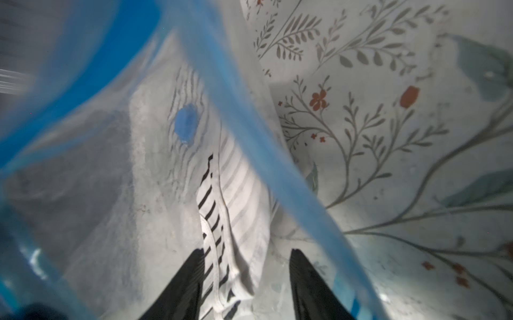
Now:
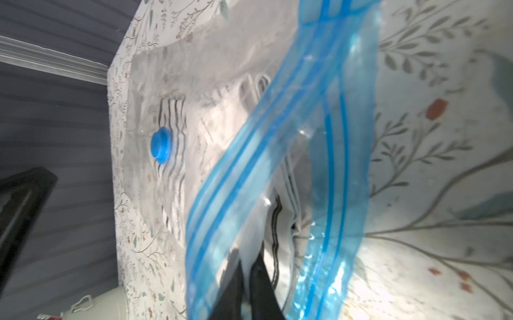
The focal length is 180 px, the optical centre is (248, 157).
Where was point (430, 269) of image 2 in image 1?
[423, 263]
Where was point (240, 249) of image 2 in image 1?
moved
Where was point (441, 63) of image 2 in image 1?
[408, 52]
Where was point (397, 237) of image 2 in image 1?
[386, 232]
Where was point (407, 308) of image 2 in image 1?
[405, 309]
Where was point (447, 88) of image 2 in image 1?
[417, 75]
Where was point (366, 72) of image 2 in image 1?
[341, 70]
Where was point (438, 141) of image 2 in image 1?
[415, 128]
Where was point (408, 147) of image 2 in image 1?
[387, 137]
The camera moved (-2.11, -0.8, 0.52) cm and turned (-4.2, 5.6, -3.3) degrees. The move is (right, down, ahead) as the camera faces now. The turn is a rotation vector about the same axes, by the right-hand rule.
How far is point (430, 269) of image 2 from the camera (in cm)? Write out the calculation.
Same point in image 1: (423, 263)
Lens distortion: small, but non-square pixels can throw off triangulation
Depth by eye ≈ 9.3 cm
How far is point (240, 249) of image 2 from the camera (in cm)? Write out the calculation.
Same point in image 1: it moved, so can't triangulate
Depth by eye ≈ 8.9 cm
